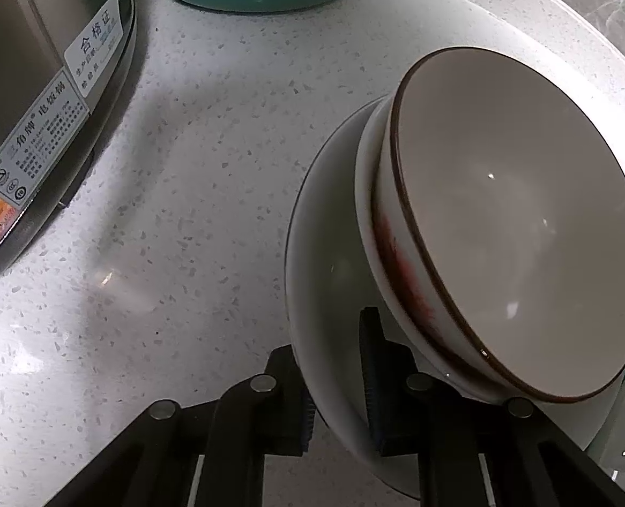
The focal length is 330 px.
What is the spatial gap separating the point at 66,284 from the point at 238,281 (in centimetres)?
8.1

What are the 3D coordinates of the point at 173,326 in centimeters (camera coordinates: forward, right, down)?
(12.3, -5.6, 3.0)

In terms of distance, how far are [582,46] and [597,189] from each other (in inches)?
10.34

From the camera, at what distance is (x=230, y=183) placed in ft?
0.453

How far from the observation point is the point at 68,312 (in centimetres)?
11.3

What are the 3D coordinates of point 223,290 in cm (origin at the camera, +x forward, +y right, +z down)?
(13.0, -3.6, 1.5)

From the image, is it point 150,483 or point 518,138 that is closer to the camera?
point 150,483

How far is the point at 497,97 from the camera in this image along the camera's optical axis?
9.2 centimetres

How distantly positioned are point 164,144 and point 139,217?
3.6 cm

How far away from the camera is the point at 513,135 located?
10.1 cm

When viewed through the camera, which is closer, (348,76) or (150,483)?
(150,483)

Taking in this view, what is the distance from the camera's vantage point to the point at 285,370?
78 mm

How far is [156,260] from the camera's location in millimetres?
126

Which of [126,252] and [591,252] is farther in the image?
[126,252]

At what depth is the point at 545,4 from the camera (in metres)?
0.178

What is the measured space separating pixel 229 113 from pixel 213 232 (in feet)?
0.194

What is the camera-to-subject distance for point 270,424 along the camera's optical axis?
6.3cm

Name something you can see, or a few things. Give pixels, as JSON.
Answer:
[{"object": "brown-rimmed bowl", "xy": [516, 234]}]
